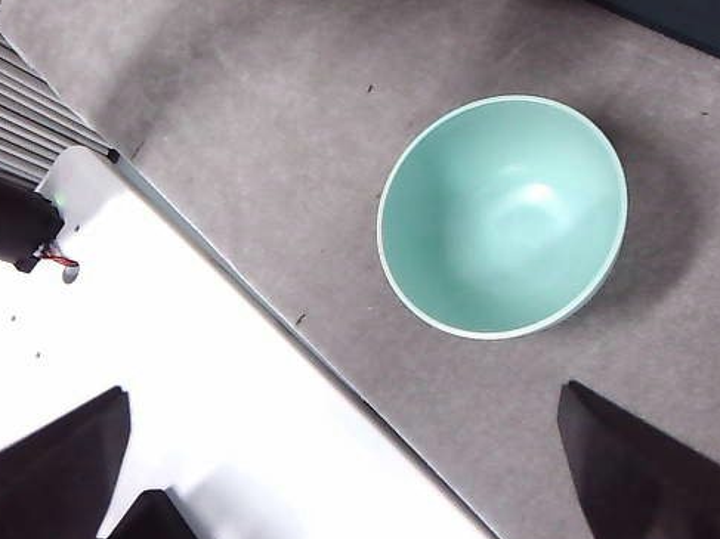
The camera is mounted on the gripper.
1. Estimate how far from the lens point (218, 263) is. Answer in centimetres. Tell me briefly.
Roughly 47.1 centimeters.
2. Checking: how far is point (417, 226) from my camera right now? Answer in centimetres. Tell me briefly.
Close to 35.5 centimeters.
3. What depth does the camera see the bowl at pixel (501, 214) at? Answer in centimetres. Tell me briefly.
The bowl at pixel (501, 214) sits about 36.7 centimeters away.
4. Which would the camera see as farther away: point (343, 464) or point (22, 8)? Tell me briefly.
It would be point (22, 8).
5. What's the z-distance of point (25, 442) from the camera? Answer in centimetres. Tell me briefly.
Roughly 9.9 centimeters.
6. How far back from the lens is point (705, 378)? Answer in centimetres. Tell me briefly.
The camera is 30.5 centimeters from point (705, 378).
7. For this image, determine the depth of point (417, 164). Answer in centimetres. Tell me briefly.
Around 34.5 centimeters.
